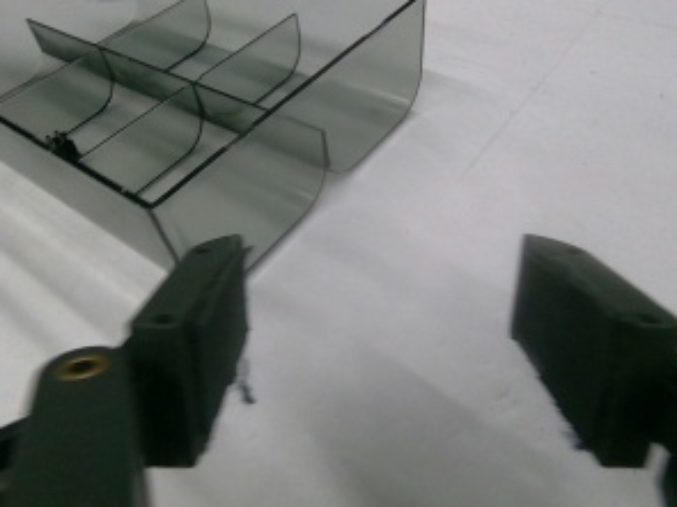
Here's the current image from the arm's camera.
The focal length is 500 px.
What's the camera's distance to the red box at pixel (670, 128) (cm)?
I can't find the red box in this picture.
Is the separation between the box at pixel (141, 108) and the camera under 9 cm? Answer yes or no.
no
